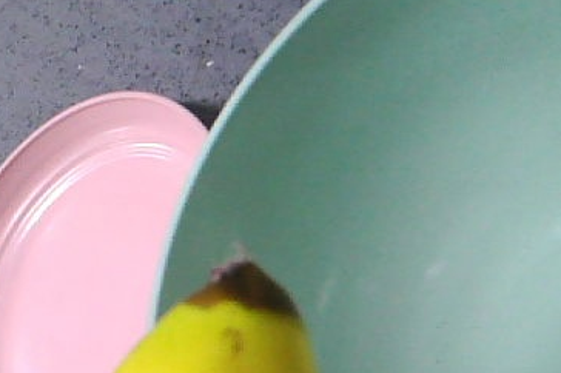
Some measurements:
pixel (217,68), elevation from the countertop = 0 mm
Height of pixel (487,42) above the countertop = 61 mm
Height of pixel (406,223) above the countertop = 32 mm
